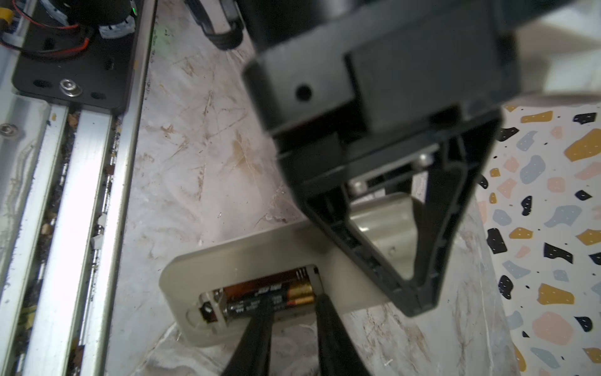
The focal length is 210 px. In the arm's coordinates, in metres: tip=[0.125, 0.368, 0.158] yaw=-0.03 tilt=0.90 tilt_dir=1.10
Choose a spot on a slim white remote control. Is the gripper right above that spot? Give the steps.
Slim white remote control: pixel (247, 257)
Where the gripper would land: (285, 303)
Error right in the image ≈ -0.021 m
Error up in the image ≈ 0.019 m
Image right, in the arm's axes = (cos(yaw), sin(yaw)) = (cos(-0.03), sin(-0.03)) = (1.000, -0.030)
Image up, in the arm's axes = (-sin(yaw), cos(yaw)) = (0.030, 1.000)
Move = error right × image right + error up × image up = -0.021 × (1.000, -0.030) + 0.019 × (0.030, 1.000) = (-0.020, 0.020) m
New position = tip + move = (0.125, 0.368) + (-0.020, 0.020) = (0.105, 0.388) m
Length of the move = √((-0.020)² + 0.020²) = 0.028 m
Lined up (within 0.02 m)? 0.028 ≥ 0.02, so no
